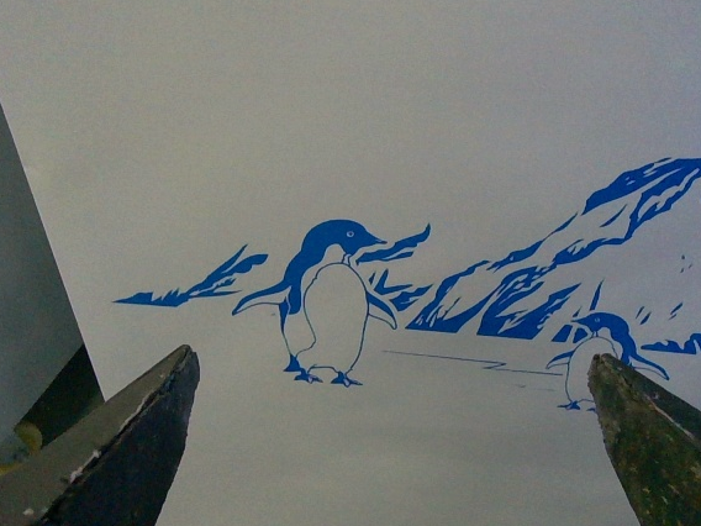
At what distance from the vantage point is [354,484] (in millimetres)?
391

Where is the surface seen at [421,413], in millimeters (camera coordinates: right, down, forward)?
(49, 104, 341)

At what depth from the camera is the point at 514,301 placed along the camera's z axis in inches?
11.30

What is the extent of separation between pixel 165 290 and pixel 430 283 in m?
0.17

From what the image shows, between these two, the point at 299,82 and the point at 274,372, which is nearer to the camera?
the point at 299,82

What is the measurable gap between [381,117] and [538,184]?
0.09 m

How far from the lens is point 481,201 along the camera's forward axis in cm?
25.8

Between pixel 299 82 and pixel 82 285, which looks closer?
pixel 299 82

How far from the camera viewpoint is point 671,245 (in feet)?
0.85

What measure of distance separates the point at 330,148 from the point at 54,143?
0.16m

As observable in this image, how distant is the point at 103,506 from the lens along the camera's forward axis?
0.07 m

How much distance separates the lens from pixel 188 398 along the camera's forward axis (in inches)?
3.79

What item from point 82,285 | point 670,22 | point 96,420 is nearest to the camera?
point 96,420

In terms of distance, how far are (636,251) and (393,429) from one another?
197 mm

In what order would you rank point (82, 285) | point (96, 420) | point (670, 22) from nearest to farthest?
point (96, 420), point (670, 22), point (82, 285)

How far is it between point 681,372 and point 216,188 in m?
0.30

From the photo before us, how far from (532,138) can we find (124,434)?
224 mm

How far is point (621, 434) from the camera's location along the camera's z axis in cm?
9.0

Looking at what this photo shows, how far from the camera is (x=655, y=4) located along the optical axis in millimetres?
206

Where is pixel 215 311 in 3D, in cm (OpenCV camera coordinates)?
(-8.8, 3.2, 31.9)

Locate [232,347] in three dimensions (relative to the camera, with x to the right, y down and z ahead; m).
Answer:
(-0.080, 0.057, 0.333)

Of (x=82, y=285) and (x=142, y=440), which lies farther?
(x=82, y=285)

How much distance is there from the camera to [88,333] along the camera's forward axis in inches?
13.63
